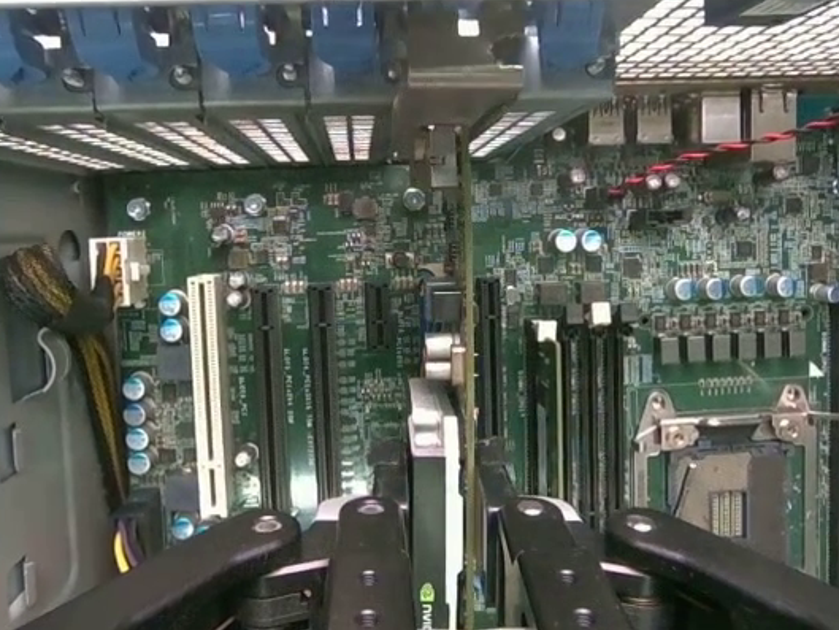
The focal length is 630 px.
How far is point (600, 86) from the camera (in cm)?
12.7
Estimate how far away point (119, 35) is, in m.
0.106
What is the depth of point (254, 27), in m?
0.107
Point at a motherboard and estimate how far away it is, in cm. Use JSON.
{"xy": [652, 294], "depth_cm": 24.1}
